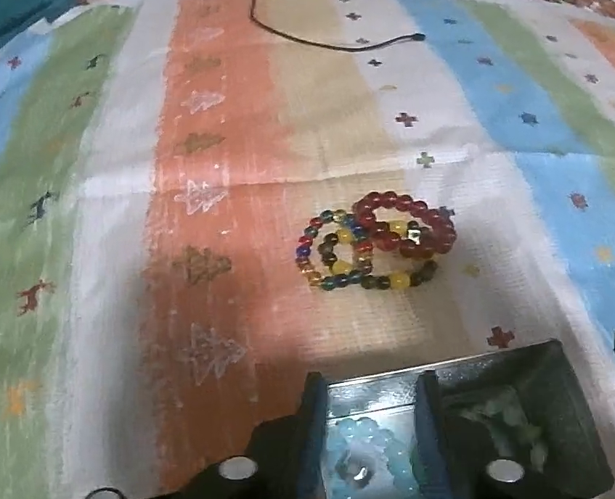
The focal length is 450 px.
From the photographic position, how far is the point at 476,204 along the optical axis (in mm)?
346

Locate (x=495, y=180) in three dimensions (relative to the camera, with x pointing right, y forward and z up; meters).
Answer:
(0.161, 0.360, 0.062)

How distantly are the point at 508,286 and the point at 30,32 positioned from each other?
69.9cm

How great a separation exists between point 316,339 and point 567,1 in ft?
2.84

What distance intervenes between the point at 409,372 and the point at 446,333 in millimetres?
87

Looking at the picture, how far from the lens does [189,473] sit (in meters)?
0.21

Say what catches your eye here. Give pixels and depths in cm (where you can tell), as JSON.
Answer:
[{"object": "metal tin box", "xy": [479, 373], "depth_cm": 21.9}, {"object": "black cable", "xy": [351, 49]}, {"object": "striped cloth", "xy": [0, 272], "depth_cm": 29.6}, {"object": "pale blue bead bracelet", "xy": [363, 453]}, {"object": "red bead bracelet", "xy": [406, 232]}, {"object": "whitish bracelet", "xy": [501, 424]}]

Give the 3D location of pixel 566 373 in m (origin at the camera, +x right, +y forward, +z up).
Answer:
(0.134, 0.199, -0.064)

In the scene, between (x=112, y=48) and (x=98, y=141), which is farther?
(x=112, y=48)

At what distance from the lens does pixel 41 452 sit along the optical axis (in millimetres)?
217

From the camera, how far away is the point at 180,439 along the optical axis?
0.23 metres

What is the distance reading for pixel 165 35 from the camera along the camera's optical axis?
1.613 ft

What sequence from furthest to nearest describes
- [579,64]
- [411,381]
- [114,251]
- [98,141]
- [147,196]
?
[579,64] > [98,141] > [147,196] > [114,251] > [411,381]

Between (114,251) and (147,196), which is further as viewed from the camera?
(147,196)

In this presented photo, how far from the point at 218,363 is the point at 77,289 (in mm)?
122

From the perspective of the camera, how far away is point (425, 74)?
45.7cm

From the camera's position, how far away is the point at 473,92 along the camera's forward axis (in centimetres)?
44.2

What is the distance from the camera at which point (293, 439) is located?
86mm
